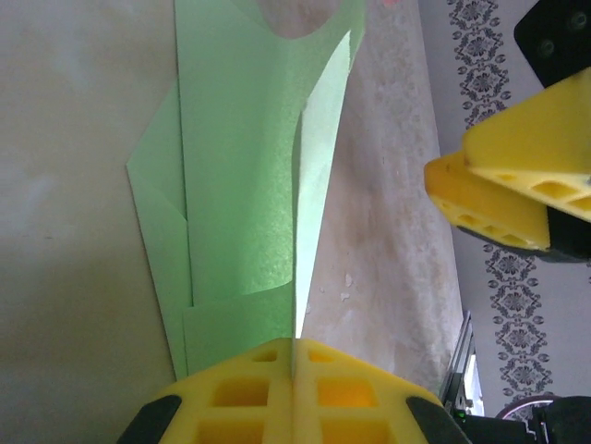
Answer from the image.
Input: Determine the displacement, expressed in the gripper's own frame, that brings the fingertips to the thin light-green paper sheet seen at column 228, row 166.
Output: Measured from the fingertips in the tool frame, the thin light-green paper sheet seen at column 228, row 166 lies 2.0 cm to the left, 3.8 cm up and 4.2 cm forward.
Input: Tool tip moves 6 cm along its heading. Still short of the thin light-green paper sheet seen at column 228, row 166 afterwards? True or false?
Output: False
